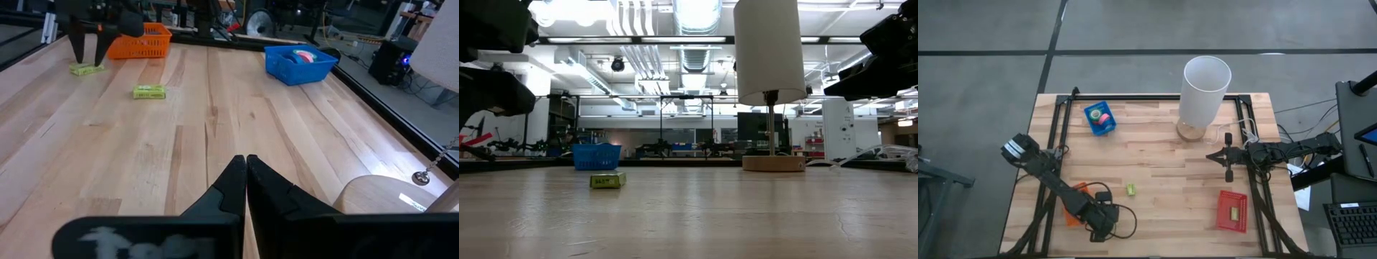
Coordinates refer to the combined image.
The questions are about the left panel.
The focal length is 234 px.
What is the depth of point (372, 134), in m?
0.408
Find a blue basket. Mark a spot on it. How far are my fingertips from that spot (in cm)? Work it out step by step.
Where the fingertips would meet: pixel (250, 169), depth ≈ 10.9 cm
Blue basket: pixel (300, 63), depth ≈ 49.9 cm
Forward = object depth − fingertip depth = 49.9 − 10.9 = 39.0 cm
Right of the fingertips ≈ 14.7 cm
Down from the fingertips ≈ -15.8 cm
Total distance = √(forward² + right² + down²) = √(39.0² + 14.7² + (-15.8)²) = 44.6 cm
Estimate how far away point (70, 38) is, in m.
0.417
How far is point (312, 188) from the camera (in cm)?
28.7
